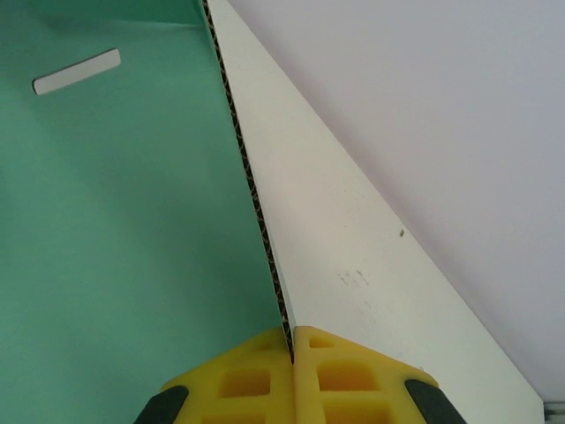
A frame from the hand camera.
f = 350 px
1. Quick sanity check: the point at x=418, y=97 more than 80 centimeters out from the camera? Write 1 for yes and 0 for no.
0
2. distance from camera to the point at x=338, y=216? Reply in plain English.
The point at x=338, y=216 has a depth from the camera of 38.7 centimeters.
3. So how far away from us is the point at x=486, y=284 in this picture? Reply in plain English.
Relative to the camera, the point at x=486, y=284 sits at a depth of 44.1 centimeters.
4. Depth reading at the point at x=301, y=130? Reply in plain English.
The range from the camera to the point at x=301, y=130 is 41.1 centimeters.
